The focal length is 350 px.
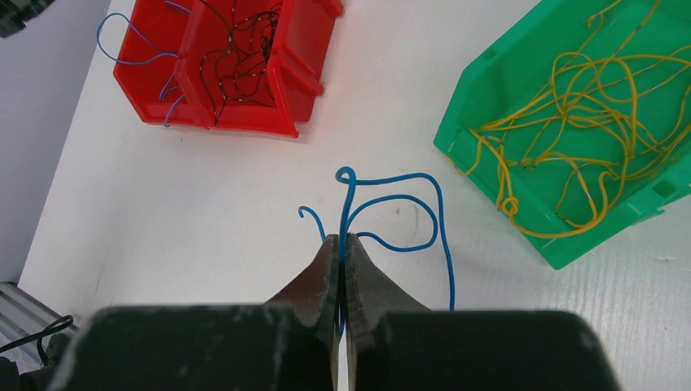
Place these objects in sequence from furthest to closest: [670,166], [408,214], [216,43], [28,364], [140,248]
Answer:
[28,364] > [140,248] > [216,43] > [408,214] > [670,166]

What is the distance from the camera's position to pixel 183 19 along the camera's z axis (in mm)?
452

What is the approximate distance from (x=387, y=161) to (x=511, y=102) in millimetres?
108

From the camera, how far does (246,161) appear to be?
15.23 inches

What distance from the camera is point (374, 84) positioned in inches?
13.17

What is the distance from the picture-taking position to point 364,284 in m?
0.09

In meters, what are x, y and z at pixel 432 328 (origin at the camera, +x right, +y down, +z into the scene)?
(0.008, 0.012, 0.032)

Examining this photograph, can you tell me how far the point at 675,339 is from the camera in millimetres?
204

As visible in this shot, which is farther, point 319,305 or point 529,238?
point 529,238

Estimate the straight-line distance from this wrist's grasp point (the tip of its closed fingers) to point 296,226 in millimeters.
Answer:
197

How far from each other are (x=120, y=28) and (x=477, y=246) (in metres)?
0.65

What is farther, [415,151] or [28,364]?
[28,364]

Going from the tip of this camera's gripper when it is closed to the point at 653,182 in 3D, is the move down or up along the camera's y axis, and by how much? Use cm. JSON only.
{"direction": "up", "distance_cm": 2.5}

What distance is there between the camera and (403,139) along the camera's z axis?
309 millimetres

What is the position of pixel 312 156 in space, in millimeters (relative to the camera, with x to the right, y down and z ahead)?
(-33, -41, 348)

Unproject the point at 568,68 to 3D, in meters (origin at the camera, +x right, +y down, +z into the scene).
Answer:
(0.159, -0.093, 0.248)

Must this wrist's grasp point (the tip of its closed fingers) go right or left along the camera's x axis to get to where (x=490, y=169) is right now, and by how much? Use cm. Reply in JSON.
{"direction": "right", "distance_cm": 9.4}

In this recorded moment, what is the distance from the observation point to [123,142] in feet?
1.65

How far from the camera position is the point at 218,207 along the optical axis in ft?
1.28

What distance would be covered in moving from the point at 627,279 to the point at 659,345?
0.128 feet

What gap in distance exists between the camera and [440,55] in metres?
0.31

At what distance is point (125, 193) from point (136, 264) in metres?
0.10

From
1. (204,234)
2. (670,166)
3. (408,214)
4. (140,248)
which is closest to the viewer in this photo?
(670,166)

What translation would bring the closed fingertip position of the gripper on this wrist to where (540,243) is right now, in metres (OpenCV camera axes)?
(0.121, 0.010, 0.067)

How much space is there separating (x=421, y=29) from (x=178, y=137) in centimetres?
32.1

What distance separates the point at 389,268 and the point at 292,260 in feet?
0.32
